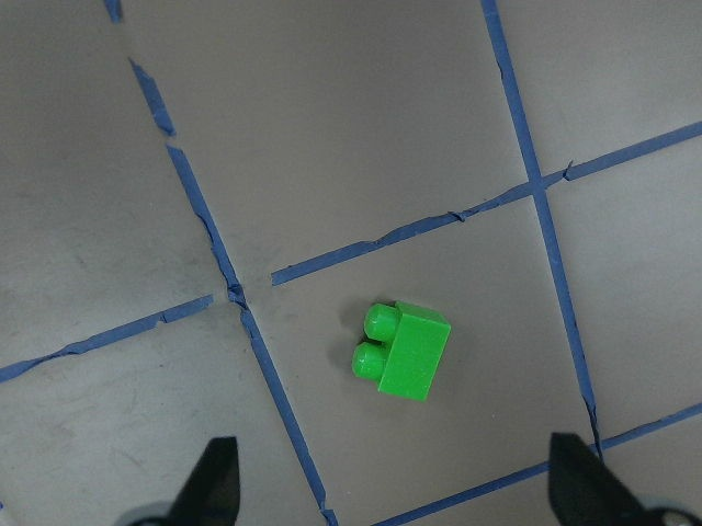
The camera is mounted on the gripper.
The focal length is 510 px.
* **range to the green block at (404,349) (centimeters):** 37
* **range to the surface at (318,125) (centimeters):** 36
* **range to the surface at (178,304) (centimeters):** 38
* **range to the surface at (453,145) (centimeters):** 37
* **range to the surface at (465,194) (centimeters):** 38
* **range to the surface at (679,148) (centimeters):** 39
